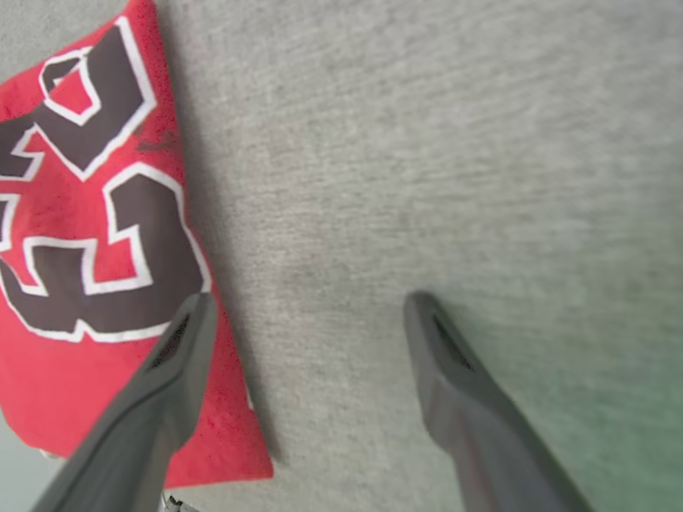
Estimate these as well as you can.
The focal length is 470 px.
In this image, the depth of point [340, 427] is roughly 12.1 cm.
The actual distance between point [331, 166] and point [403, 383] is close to 5.1 cm.
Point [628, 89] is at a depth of 7.2 cm.
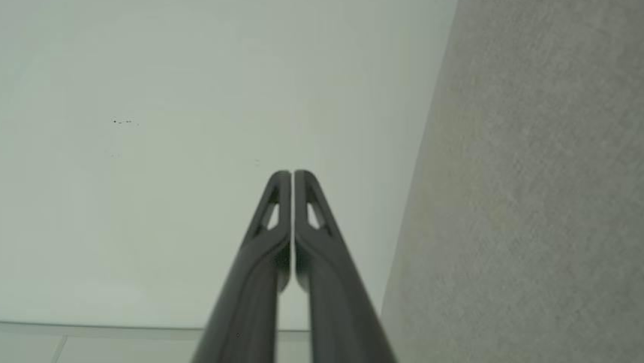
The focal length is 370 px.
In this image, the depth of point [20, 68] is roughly 57.2 cm.
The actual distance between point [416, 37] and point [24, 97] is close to 68.9 cm.
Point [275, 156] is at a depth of 71.0 cm.
